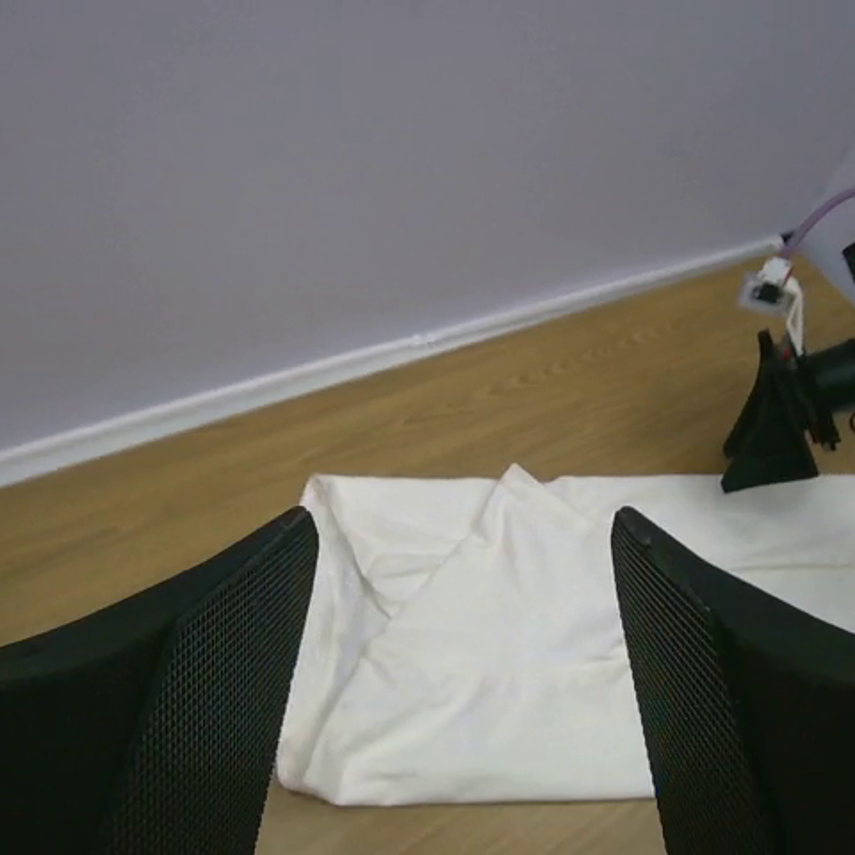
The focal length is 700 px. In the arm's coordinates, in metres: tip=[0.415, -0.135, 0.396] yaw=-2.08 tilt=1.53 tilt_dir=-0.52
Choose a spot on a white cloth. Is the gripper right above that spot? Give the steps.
White cloth: at (462, 675)
Where the gripper would land: (384, 817)
Error right in the picture ≈ 0.048 m
Error up in the picture ≈ 0.092 m
Picture right, in the arm's axes = (cos(yaw), sin(yaw)) = (cos(-2.08), sin(-2.08)) = (-0.487, -0.873)
Picture up, in the arm's axes = (-sin(yaw), cos(yaw)) = (0.873, -0.487)
Move = error right × picture right + error up × picture up = 0.048 × (-0.487, -0.873) + 0.092 × (0.873, -0.487) = (0.057, -0.087) m
Target = tip + move = (0.415, -0.135) + (0.057, -0.087) = (0.472, -0.222) m
Distance to move = √(0.057² + (-0.087)²) = 0.104 m
Lined up (within 0.02 m)? 0.104 ≥ 0.02, so no
